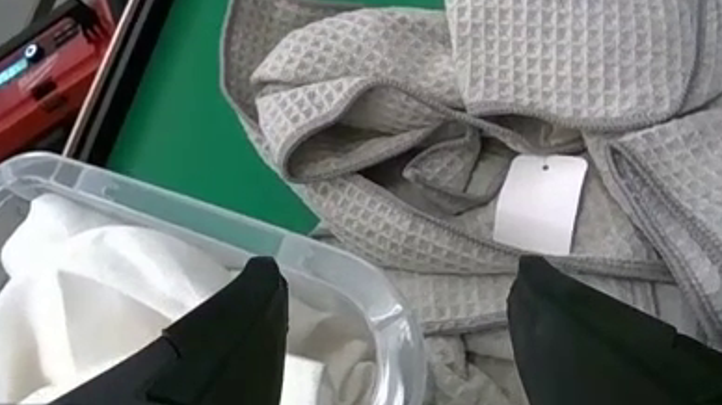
1. My camera shows the white towel located at (95,290); should I move up or down in this frame to point straight at it?
down
2. Give the horizontal offset in the image from the fingertips to the white towel located at (95,290). (in centimeters) No need to be exact.
left 9 cm
3. Along the approach axis only, how far from the fingertips to the white towel located at (95,290) in centimeters? No need to be exact.
7 cm
